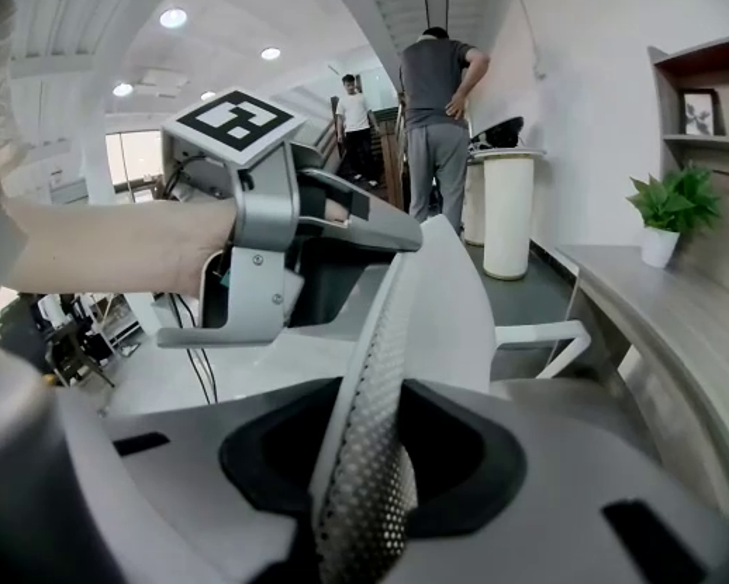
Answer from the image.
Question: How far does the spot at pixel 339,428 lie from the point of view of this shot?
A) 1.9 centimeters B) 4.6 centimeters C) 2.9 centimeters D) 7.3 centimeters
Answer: D

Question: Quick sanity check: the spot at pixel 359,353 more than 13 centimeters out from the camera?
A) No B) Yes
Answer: A

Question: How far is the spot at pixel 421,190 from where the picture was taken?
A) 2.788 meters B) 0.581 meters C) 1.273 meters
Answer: C

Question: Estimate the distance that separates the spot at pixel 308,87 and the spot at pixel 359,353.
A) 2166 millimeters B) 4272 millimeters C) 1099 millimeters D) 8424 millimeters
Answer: B

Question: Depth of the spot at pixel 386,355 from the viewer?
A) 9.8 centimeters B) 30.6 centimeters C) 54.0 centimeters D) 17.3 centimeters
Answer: A

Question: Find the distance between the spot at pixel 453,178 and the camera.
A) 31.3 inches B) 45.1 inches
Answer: B

